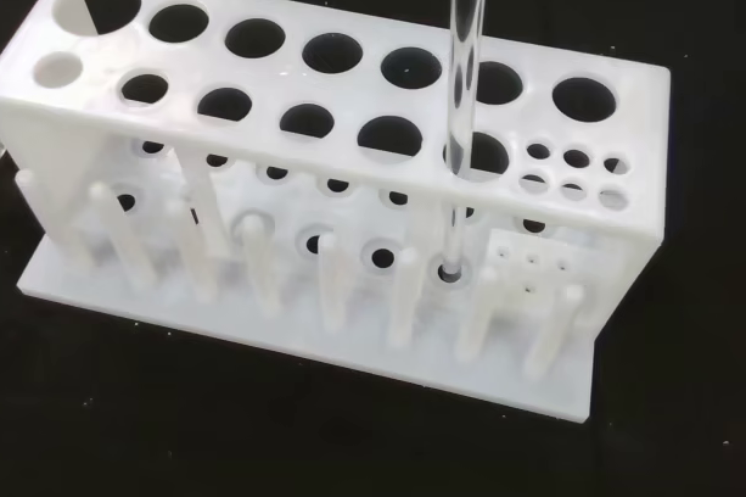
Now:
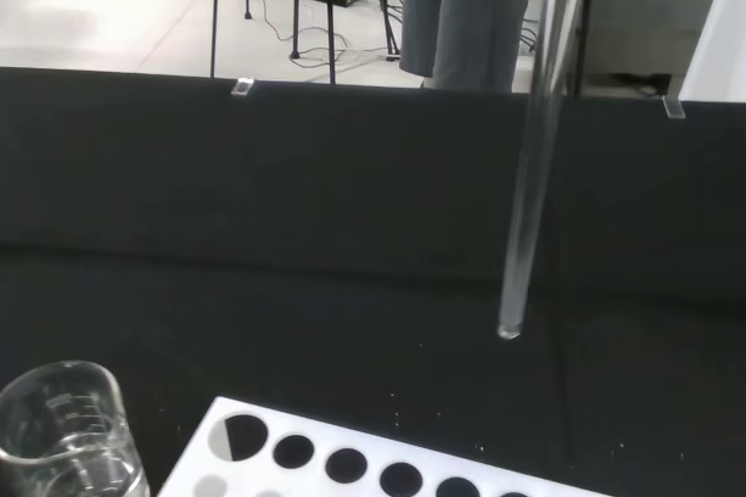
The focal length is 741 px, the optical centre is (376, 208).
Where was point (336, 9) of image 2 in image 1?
out of view
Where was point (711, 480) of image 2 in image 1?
[722, 81]
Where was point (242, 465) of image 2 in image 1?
[104, 41]
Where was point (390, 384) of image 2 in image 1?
out of view
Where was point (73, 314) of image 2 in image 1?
out of view
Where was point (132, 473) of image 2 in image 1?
out of view
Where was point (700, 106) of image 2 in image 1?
out of view
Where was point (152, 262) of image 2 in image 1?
out of view
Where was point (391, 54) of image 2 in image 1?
out of view
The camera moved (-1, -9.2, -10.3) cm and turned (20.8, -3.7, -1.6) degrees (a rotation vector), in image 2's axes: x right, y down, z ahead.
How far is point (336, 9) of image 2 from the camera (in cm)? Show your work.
Same point in image 1: out of view, so can't triangulate
Estimated depth ≈ 283.8 cm
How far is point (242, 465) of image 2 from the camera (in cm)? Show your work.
Same point in image 1: (104, 41)
Lens distortion: small
Without the rotation = (104, 41) rotated by (-20.8, 3.7, 1.6) degrees = (162, 308)
Shift in y = 308 − 465 = -157 px
Pixels from centre = 308 − 208 = 100 px
Depth = (focal length × move down − pixels from centre × move ahead) ÷ shift = (741 × (-9.2) − 100 × (-10.3)) ÷ (-157) = (-6817.2 − (-1030)) ÷ (-157) = -5787.2 ÷ (-157) = 36.9 cm
